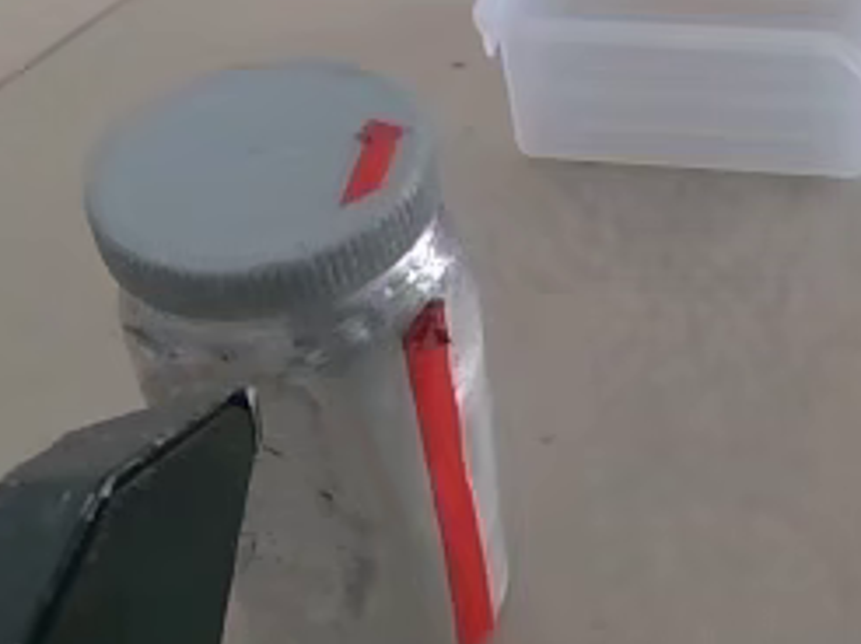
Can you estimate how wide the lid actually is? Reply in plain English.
Best guess: 4.6 centimetres.
